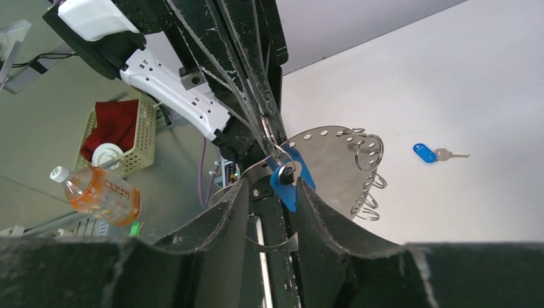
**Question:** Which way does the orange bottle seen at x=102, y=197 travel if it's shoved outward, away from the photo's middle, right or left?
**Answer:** left

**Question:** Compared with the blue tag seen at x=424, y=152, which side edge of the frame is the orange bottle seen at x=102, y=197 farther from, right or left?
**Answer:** right

